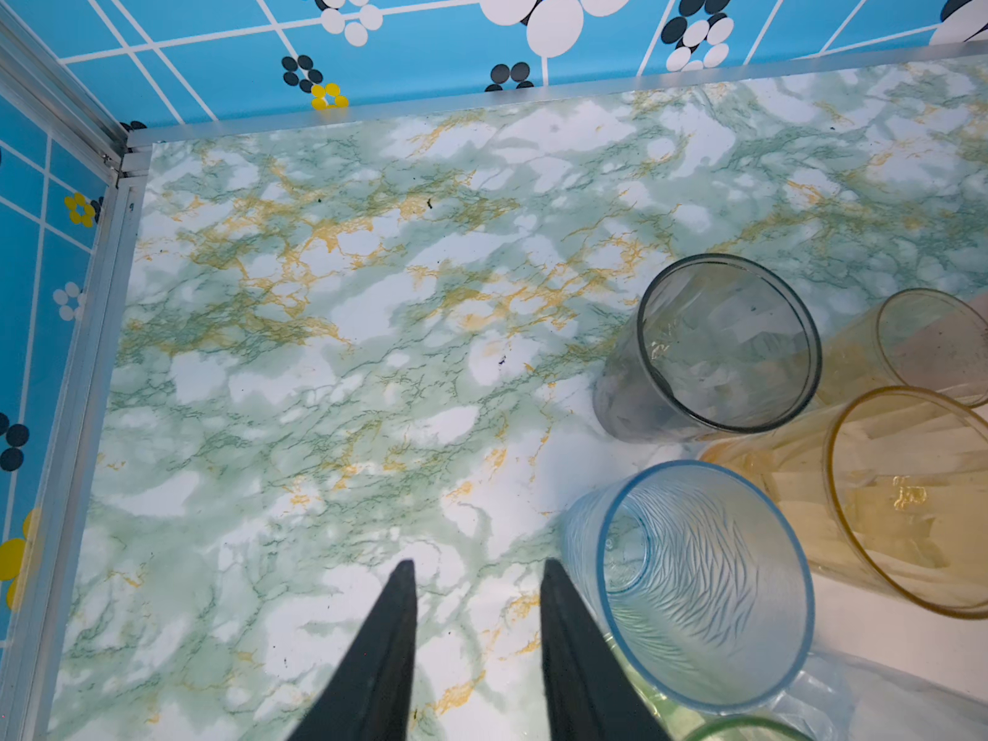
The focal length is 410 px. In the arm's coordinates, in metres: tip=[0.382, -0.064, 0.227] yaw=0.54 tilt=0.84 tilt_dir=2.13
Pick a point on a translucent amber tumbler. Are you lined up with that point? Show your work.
Translucent amber tumbler: at (912, 469)
Going straight down, the gripper lands at: (475, 540)
Gap right in the picture: about 0.217 m
Gap up in the picture: about 0.032 m
Picture right, in the arm's axes = (cos(yaw), sin(yaw)) = (cos(0.54), sin(0.54)) = (0.858, 0.514)
Picture up, in the arm's axes = (-sin(yaw), cos(yaw)) = (-0.514, 0.858)
Move = gap right * picture right + gap up * picture up = 0.217 * (0.858, 0.514) + 0.032 * (-0.514, 0.858) = (0.170, 0.139) m
Goal = tip + move = (0.382, -0.064) + (0.170, 0.139) = (0.552, 0.075) m
Length of the move = sqrt(0.170^2 + 0.139^2) = 0.220 m
Lined up (within 0.02 m)? 0.220 >= 0.02, so no
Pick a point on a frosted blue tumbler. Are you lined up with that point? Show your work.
Frosted blue tumbler: at (686, 564)
Going straight down, the gripper lands at: (475, 540)
Gap right in the picture: about 0.126 m
Gap up in the picture: about -0.011 m
Picture right, in the arm's axes = (cos(yaw), sin(yaw)) = (cos(0.54), sin(0.54)) = (0.858, 0.514)
Picture up, in the arm's axes = (-sin(yaw), cos(yaw)) = (-0.514, 0.858)
Move = gap right * picture right + gap up * picture up = 0.126 * (0.858, 0.514) + (-0.011) * (-0.514, 0.858) = (0.114, 0.055) m
Goal = tip + move = (0.382, -0.064) + (0.114, 0.055) = (0.496, -0.009) m
Length of the move = sqrt(0.114^2 + 0.055^2) = 0.127 m
Lined up (within 0.02 m)? 0.127 >= 0.02, so no
